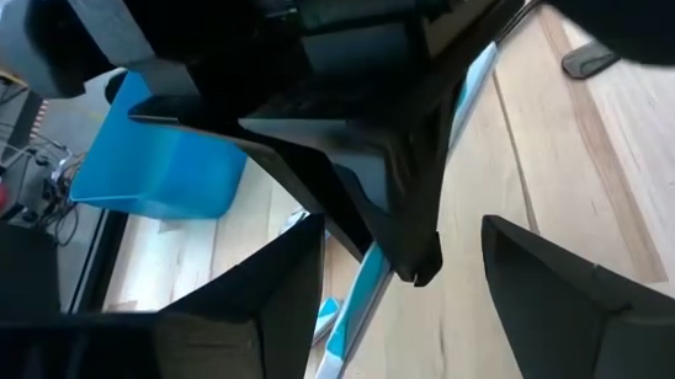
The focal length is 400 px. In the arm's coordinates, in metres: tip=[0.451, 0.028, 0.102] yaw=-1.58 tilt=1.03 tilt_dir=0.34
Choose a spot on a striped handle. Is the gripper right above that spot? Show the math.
Striped handle: pixel (367, 287)
Where the gripper would land: (404, 230)
Offset right in the image ≈ -0.013 m
Offset up in the image ≈ -0.013 m
Image right, in the arm's axes = (cos(yaw), sin(yaw)) = (cos(-1.58), sin(-1.58)) = (-0.009, -1.000)
Image up, in the arm's axes = (-sin(yaw), cos(yaw)) = (1.000, -0.009)
Move = offset right · image right + offset up · image up = -0.013 · (-0.009, -1.000) + (-0.013) · (1.000, -0.009) = (-0.013, 0.013) m
New position = tip + move = (0.451, 0.028) + (-0.013, 0.013) = (0.438, 0.041) m
Length of the move = √((-0.013)² + 0.013²) = 0.018 m
Lined up (within 0.02 m)? 0.018 < 0.02, so yes
